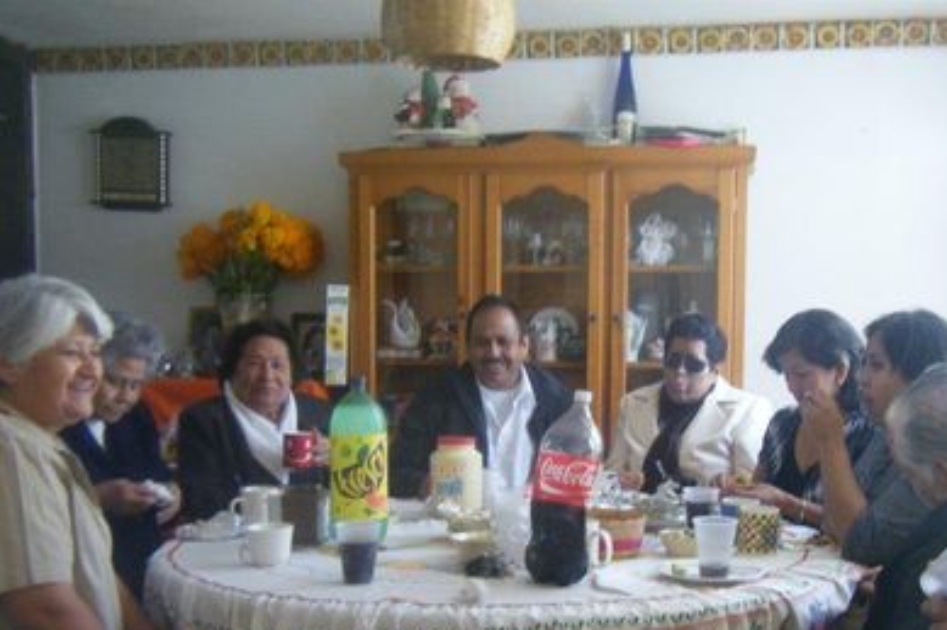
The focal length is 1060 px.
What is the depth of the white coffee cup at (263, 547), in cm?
169.5
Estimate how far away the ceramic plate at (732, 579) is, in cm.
168.3
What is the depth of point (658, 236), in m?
3.70
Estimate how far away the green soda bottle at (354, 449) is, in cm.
175.5
